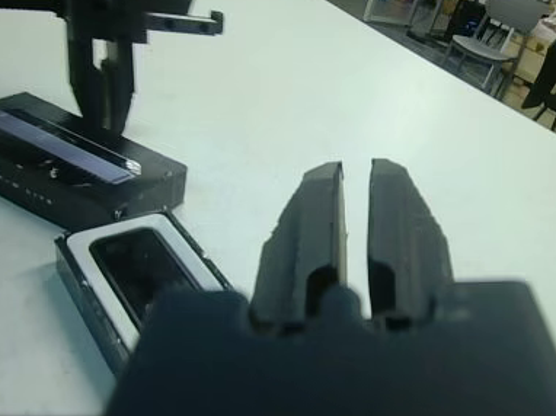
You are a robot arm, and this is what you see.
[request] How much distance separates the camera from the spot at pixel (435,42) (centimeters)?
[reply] About 319.6 cm from the camera.
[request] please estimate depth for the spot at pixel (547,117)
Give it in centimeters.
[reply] 195.6 cm from the camera.
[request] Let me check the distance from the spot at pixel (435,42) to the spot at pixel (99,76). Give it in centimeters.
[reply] Close to 344.9 cm.
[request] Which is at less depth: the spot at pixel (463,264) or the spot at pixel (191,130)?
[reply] The spot at pixel (463,264) is nearer the lens.
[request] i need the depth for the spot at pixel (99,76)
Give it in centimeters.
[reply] It's roughly 25.8 cm from the lens.
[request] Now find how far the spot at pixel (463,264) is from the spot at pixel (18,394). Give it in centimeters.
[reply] Best guess: 22.9 cm.
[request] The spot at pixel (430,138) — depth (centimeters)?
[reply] Approximately 40.5 cm.
